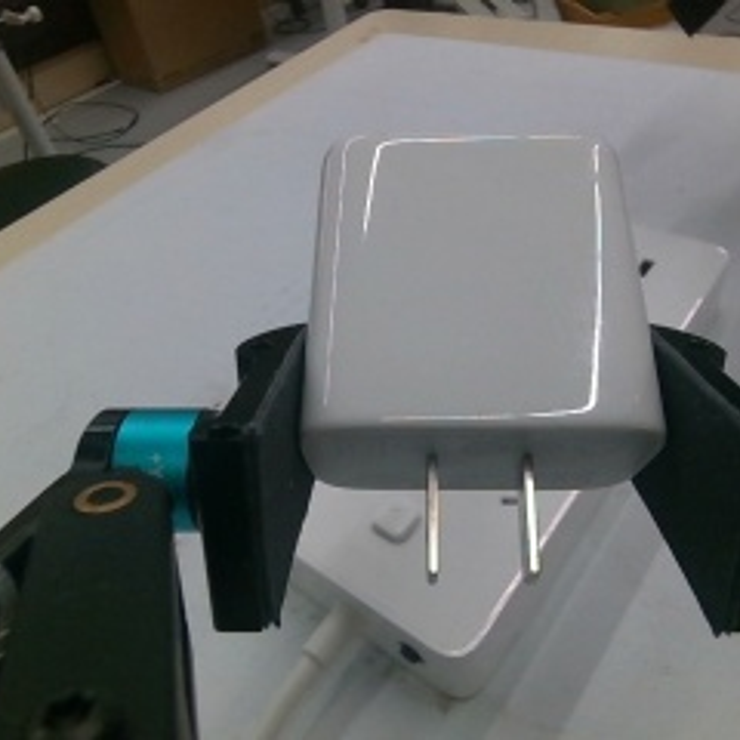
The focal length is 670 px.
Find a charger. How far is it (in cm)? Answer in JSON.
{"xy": [482, 380], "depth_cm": 8.7}
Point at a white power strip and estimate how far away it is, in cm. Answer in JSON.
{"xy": [448, 624], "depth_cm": 18.6}
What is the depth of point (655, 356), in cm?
9.6
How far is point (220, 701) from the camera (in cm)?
20.7
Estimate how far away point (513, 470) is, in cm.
9.2
